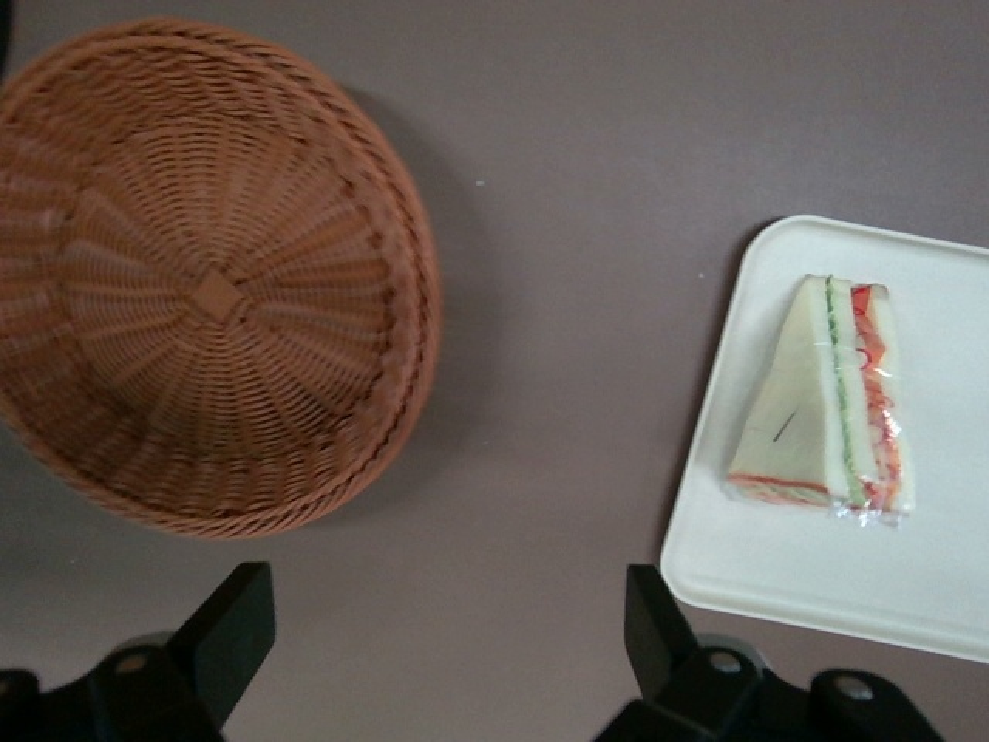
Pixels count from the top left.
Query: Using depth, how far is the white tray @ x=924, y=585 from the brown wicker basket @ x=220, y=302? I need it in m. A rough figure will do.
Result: 0.51 m.
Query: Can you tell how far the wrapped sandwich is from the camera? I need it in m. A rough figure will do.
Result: 0.31 m.
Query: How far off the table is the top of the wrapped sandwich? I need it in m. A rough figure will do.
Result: 0.11 m.
